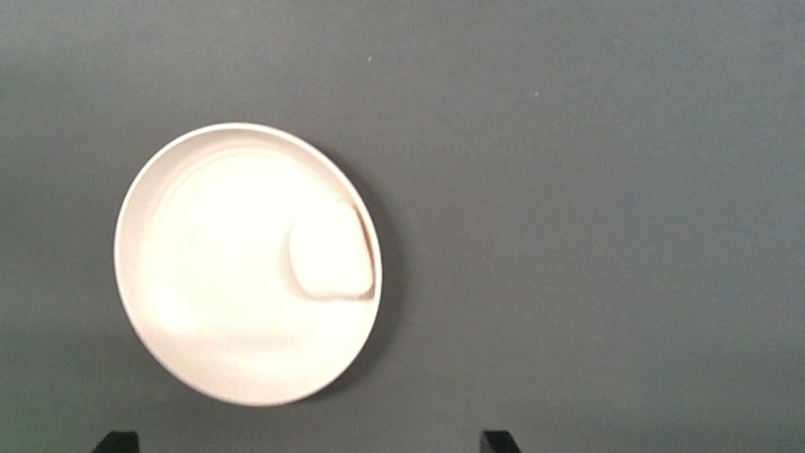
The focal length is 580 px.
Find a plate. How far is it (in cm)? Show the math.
Position in the image: (215, 275)
Edges: (248, 125), (248, 405)
Span in pixels = 405 − 125 = 280 px
Real span ≈ 19.5 cm
Depth = focal length × real span ÷ span in pixels = 580 × 19.5 ÷ 280 = 40.4 cm
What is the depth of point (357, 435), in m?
0.425
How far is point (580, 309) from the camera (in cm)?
37.4
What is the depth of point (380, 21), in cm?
37.2
